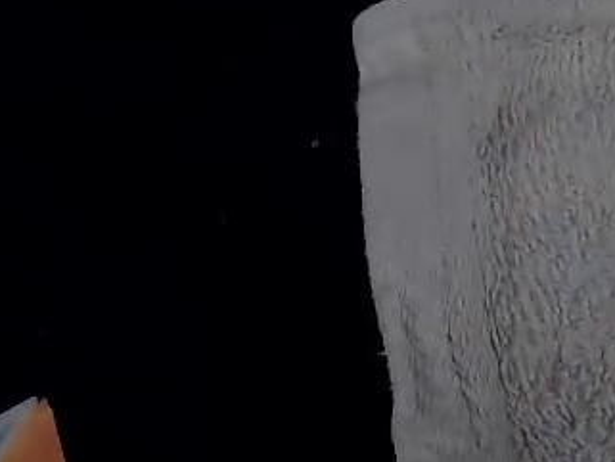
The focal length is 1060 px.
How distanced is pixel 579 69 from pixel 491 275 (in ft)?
0.140

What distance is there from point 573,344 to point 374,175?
43mm

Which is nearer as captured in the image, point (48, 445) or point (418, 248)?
point (48, 445)

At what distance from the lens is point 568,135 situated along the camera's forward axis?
6.91 inches

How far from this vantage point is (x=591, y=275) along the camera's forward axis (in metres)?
0.166

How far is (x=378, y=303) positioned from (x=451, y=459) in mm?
27

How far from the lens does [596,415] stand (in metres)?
0.156

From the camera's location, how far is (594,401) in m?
0.157

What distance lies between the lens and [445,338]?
0.163 meters

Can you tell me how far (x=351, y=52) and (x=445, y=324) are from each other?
0.054 metres

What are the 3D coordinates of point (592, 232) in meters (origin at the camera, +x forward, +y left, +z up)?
(0.169, -0.047, 0.000)

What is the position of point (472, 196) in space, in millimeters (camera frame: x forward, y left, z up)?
(173, -27, 6)

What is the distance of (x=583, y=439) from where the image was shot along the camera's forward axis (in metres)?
0.154

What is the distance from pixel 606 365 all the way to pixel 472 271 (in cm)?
2.6

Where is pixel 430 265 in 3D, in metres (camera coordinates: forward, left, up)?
(0.168, -0.020, -0.006)

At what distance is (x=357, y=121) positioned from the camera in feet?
0.595

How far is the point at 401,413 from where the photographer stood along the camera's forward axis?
0.521 ft

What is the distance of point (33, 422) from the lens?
11.8 cm

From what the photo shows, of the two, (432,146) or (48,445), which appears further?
(432,146)
